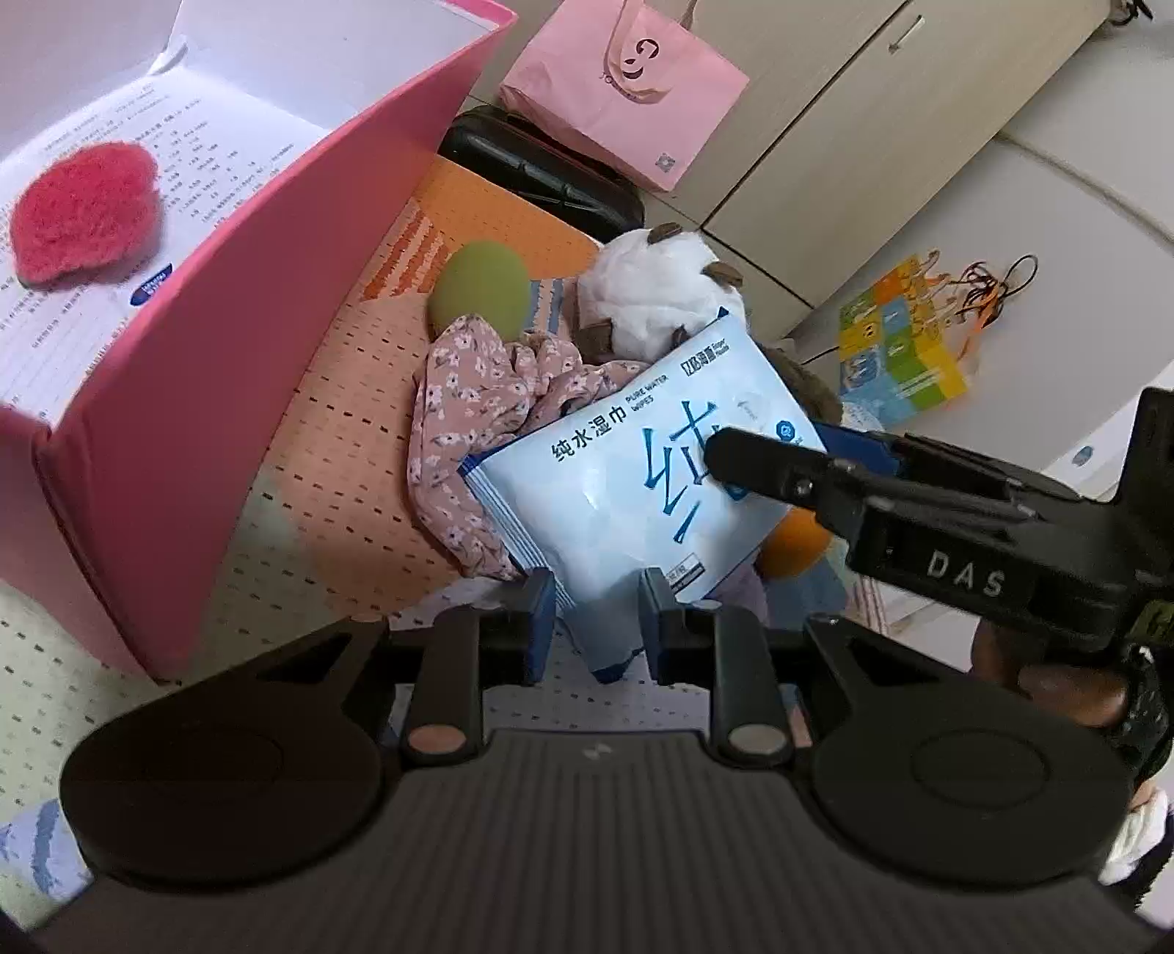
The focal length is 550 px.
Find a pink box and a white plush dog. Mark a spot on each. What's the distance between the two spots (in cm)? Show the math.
Pink box: at (221, 353), depth ≈ 6.5 cm
White plush dog: at (653, 301), depth ≈ 23.1 cm
Difference in the image plane ≈ 9.5 cm
Depth difference = 23.1 - 6.5 = 16.6 cm
Distance = √(difference in the image plane² + depth difference²) = √(9.5² + 16.6²) = 19.1 cm
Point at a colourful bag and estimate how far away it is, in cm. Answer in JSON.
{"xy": [903, 353], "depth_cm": 72.5}
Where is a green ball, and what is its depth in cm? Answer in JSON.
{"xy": [480, 287], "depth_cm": 19.4}
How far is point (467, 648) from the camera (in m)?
0.09
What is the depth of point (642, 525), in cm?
16.6
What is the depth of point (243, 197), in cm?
18.5
